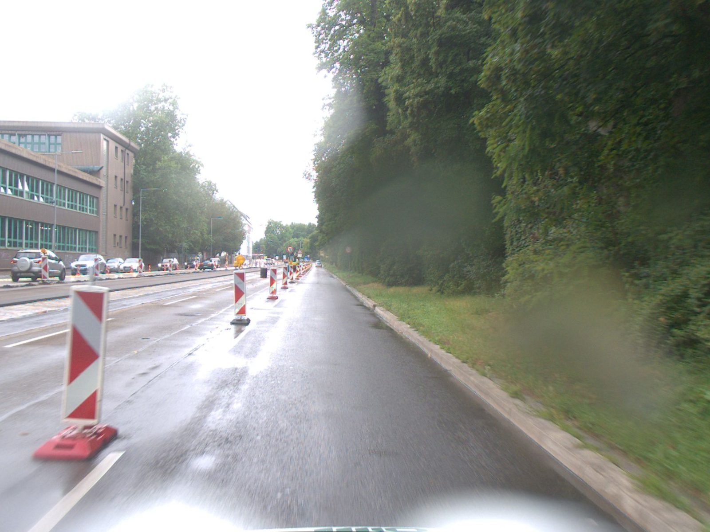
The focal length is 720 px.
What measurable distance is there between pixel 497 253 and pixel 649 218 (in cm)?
1263

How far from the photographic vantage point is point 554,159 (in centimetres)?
1232

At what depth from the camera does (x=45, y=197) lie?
68685mm

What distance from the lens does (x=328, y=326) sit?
58.1 feet

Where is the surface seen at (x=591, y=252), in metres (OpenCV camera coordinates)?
(4.01, -0.23, 12.29)

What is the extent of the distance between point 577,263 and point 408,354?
10.7 feet

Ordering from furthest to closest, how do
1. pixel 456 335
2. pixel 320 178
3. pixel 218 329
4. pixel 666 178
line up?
1. pixel 320 178
2. pixel 218 329
3. pixel 456 335
4. pixel 666 178

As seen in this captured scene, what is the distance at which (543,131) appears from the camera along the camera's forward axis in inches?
492

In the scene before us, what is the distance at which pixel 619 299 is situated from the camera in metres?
11.1

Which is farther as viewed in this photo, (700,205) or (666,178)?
(666,178)

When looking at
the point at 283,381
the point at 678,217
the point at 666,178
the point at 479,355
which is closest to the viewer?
the point at 283,381

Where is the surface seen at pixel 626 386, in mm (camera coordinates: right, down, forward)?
(3055, 1297, 8174)

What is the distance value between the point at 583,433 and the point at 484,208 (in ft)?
55.5

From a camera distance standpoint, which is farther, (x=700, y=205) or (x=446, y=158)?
(x=446, y=158)

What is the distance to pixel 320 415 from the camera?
731 centimetres

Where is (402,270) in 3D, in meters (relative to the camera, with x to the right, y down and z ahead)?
(2.56, 0.23, 38.57)

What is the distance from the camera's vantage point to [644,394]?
24.1 feet

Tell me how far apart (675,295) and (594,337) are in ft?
7.05

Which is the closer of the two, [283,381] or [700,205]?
[283,381]

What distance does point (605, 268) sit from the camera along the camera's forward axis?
11.9 meters

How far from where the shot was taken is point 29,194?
65027 mm

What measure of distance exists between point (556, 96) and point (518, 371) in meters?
4.77

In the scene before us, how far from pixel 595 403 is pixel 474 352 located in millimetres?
4130
